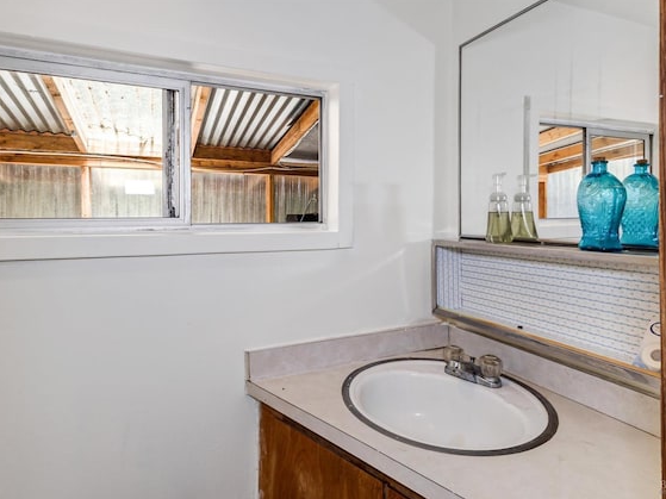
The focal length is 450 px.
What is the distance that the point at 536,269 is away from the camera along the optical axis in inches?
55.1

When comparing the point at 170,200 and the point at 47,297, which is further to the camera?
the point at 170,200

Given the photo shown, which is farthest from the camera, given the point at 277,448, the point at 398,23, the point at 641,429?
the point at 398,23

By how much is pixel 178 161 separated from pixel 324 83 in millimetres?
534

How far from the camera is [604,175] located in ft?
3.73

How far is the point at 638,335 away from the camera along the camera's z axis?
3.66 feet

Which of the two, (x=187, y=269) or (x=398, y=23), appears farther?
(x=398, y=23)

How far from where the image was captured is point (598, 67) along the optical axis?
3.94 ft

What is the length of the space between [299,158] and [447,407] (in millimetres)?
934

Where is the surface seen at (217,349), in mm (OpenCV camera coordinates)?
(-344, 297, 1330)

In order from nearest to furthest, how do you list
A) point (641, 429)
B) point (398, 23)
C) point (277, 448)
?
point (641, 429) < point (277, 448) < point (398, 23)

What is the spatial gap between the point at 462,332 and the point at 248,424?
2.67ft

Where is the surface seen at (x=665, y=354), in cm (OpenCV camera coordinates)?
(43, 14, 60)

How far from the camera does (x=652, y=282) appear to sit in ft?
3.55

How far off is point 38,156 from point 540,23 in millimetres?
1486

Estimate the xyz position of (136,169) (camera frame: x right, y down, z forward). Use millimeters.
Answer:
(-577, -234, 1307)

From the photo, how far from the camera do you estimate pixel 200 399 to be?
1307mm

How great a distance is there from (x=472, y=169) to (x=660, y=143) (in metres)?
1.04

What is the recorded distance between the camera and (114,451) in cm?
120

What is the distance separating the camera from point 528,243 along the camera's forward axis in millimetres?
1387

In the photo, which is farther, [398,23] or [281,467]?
[398,23]

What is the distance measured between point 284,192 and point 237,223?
194mm

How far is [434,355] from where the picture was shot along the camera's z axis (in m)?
1.61
